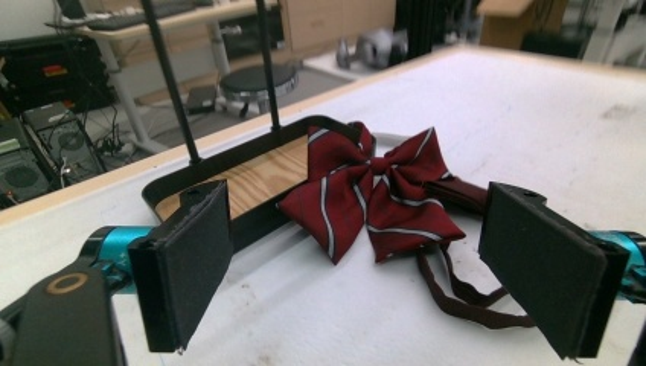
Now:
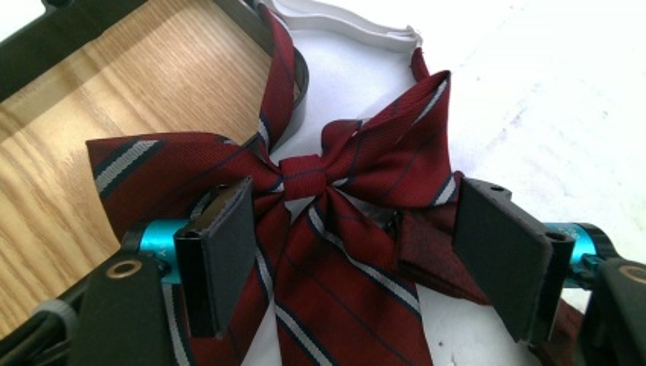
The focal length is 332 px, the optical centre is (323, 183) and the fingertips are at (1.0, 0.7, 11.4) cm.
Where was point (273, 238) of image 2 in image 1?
[367, 188]
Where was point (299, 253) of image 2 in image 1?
[379, 197]
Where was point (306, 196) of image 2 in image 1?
[381, 173]
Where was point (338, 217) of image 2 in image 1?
[397, 182]
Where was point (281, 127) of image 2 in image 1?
[368, 150]
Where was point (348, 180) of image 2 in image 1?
[398, 166]
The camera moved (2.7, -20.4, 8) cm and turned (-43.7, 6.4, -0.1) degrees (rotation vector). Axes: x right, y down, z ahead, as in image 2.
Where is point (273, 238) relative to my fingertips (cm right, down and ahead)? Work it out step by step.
Match in image 1: (367, 188)
Lens distortion: small
Without the rotation = (367, 188) rotated by (43.7, -6.4, 0.1) degrees = (337, -123)
Shift in y = -123 - 238 = -361 px
Pixels from centre = -123 - 183 = -306 px
Depth = (focal length * move down - pixels from centre * move ahead) / shift = (332 * (-20.4) - (-306) * 8) / (-361) = (-6772.8 - (-2448)) / (-361) = -4324.8 / (-361) = 12.0 cm
Right of the camera = (x - centre x) * depth / focal length = (273 - 323) * 12.0 / 332 = -1.8 cm
Down from the camera = (y - centre y) * depth / focal length = (238 - 183) * 12.0 / 332 = 2.0 cm
Offset = (right, down, depth) - fingertips = (-1.8, 2.0, 12.0) - (1.0, 0.7, 11.4) = (-2.8, 1.3, 0.6) cm
Between the fingers? maybe
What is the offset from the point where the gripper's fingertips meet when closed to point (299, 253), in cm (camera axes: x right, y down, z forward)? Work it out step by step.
Match in image 1: (379, 197)
Lens distortion: small
Without the rotation = (379, 197) rotated by (43.7, -6.4, 0.1) degrees = (352, -106)
Shift in y = -106 - 253 = -359 px
Pixels from centre = -106 - 183 = -289 px
Depth = (focal length * move down - pixels from centre * move ahead) / shift = (332 * (-20.4) - (-289) * 8) / (-359) = (-6772.8 - (-2312)) / (-359) = -4460.8 / (-359) = 12.4 cm
Right of the camera = (x - centre x) * depth / focal length = (299 - 323) * 12.4 / 332 = -0.9 cm
Down from the camera = (y - centre y) * depth / focal length = (253 - 183) * 12.4 / 332 = 2.6 cm
Offset = (right, down, depth) - fingertips = (-0.9, 2.6, 12.4) - (1.0, 0.7, 11.4) = (-1.9, 1.9, 1.0) cm
Between the fingers? no
